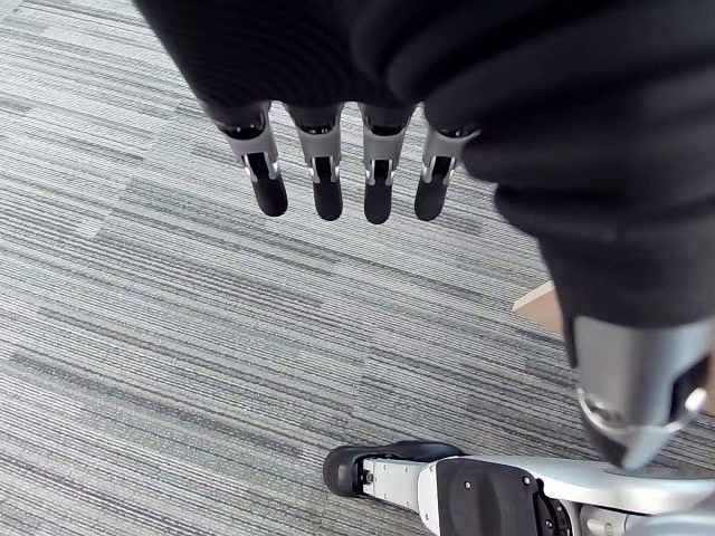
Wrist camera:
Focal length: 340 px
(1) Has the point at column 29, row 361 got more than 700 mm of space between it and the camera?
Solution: nope
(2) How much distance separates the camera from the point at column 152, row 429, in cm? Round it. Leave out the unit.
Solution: 45
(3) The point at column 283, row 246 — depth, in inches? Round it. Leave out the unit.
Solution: 22
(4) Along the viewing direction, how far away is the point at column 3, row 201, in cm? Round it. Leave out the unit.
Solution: 55
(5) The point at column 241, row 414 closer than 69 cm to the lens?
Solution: yep
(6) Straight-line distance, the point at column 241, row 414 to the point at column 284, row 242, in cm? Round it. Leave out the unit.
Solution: 26
